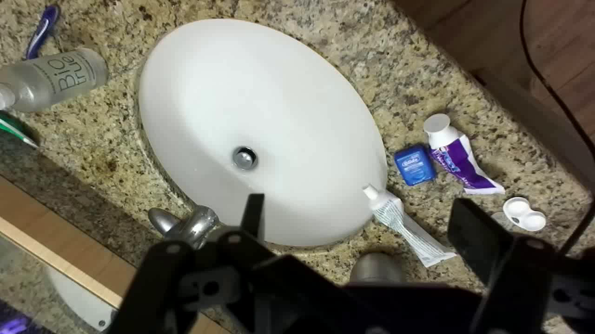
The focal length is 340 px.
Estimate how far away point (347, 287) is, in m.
0.09
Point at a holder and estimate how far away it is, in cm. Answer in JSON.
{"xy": [376, 267], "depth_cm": 53.3}
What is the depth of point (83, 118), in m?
0.57
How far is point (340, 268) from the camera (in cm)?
62.0
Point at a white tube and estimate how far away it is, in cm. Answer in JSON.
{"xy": [408, 228], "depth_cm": 52.0}
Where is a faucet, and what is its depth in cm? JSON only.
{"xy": [193, 228], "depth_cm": 52.6}
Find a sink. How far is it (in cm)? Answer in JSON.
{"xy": [264, 116], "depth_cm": 51.7}
